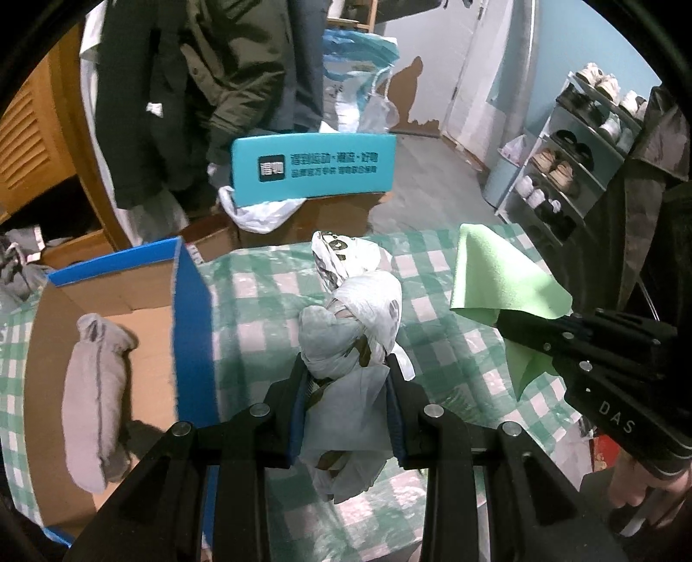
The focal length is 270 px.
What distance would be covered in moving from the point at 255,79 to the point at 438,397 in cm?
55.4

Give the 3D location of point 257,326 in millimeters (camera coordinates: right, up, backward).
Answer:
(-97, -39, -286)

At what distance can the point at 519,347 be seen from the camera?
127 mm

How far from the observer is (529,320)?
11.8 centimetres

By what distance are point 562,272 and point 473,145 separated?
116.0 cm

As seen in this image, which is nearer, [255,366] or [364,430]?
[364,430]

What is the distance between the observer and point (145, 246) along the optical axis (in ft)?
0.652

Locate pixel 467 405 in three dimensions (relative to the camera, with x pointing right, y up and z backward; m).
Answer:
(0.153, -0.143, -0.284)

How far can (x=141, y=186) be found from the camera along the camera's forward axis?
0.385 meters

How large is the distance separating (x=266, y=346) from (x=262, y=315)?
0.126 feet

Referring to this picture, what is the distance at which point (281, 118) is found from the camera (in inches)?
16.74

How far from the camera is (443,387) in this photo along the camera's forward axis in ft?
0.972

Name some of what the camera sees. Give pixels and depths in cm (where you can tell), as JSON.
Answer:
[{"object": "blue-edged cardboard box", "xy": [190, 311], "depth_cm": 21.1}, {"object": "shoe rack", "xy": [571, 156]}, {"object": "grey sock", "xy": [93, 389]}, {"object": "green cloth", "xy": [498, 277], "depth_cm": 11.7}, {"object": "green-checked table", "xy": [268, 281], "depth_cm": 32.0}]

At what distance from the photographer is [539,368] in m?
0.120

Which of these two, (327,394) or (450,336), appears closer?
(327,394)

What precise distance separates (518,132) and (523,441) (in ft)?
5.080

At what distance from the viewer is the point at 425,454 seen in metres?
0.062
